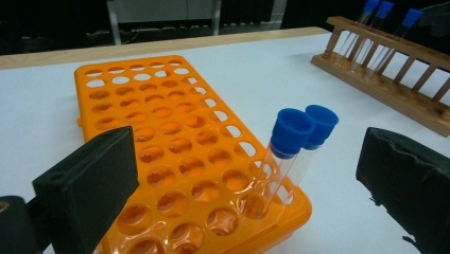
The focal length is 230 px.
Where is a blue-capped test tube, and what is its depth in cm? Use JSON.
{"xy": [413, 15], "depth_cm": 31.5}
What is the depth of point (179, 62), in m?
0.29
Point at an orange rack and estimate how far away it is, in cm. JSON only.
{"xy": [149, 93], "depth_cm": 22.6}
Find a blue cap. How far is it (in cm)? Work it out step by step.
Pixel: (325, 119)
Opposite edges: (320, 145), (322, 105)
Size in pixels = √((322 - 320)² + (145 - 105)²) = 40 px
Physical size ≈ 2.0 cm
Distance = focal length · physical size / size in pixels = 230 · 2.0 / 40 = 11.5 cm
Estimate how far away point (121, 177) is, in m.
0.07
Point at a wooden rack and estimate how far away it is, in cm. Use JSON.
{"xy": [422, 108], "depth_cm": 33.6}
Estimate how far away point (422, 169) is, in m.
0.06
